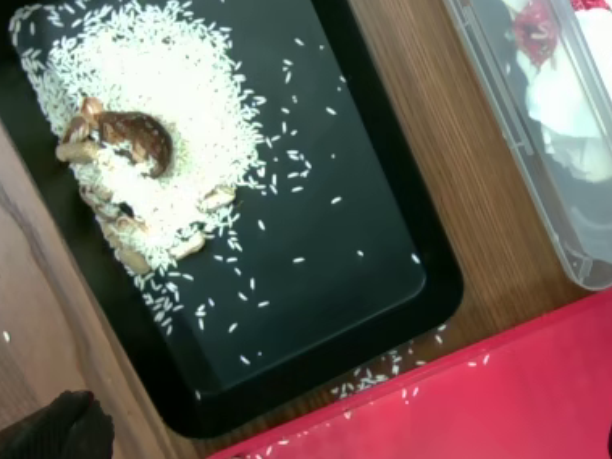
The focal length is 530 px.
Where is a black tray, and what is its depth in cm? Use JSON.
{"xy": [354, 304], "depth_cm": 34.0}
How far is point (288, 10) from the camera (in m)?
0.316
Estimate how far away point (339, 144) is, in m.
0.329
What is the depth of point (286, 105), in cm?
32.1
